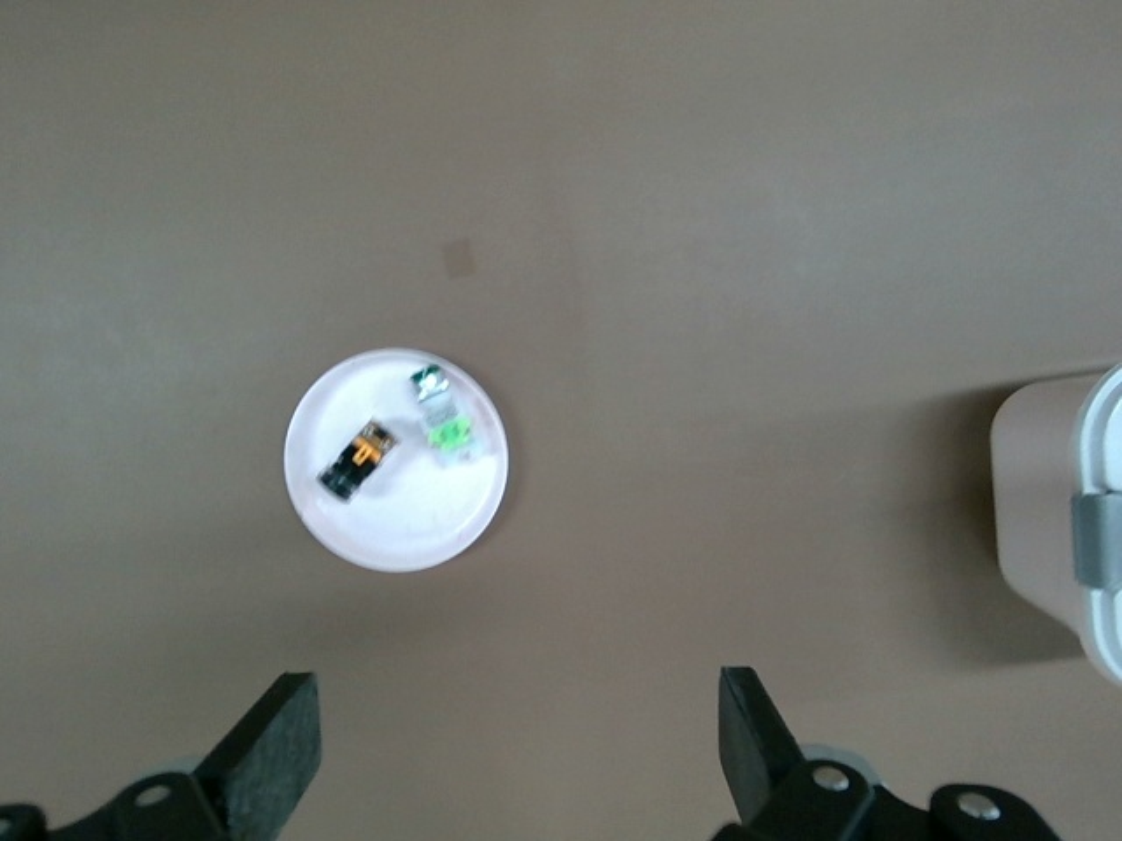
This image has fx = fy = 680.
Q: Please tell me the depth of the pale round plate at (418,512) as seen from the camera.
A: 58.9 cm.
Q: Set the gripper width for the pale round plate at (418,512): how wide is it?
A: 18.7 cm.
